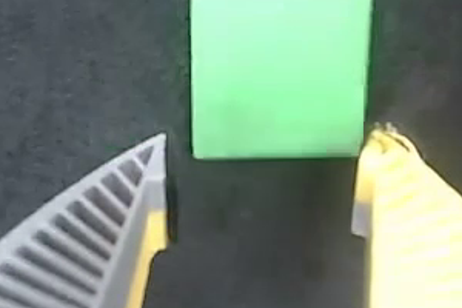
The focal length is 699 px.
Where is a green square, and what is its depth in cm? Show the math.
Pixel: (279, 68)
Opposite edges: (190, 68), (370, 68)
Size in the image = 370 - 190 = 180 px
Physical size ≈ 3.5 cm
Distance = focal length × physical size / size in the image = 699 × 3.5 / 180 = 13.6 cm
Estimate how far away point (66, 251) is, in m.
0.10
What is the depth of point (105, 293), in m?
0.09
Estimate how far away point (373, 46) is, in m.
0.15
